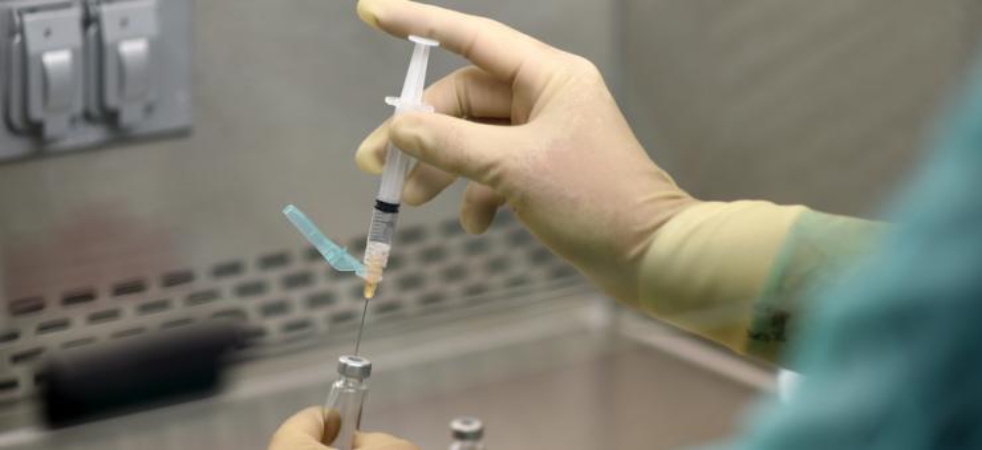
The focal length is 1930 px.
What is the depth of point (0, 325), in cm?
90.8
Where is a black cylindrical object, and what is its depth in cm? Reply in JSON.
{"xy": [136, 373], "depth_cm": 94.9}
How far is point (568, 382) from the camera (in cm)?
110.0
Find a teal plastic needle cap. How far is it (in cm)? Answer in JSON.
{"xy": [324, 243], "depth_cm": 84.4}
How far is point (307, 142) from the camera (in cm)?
97.8
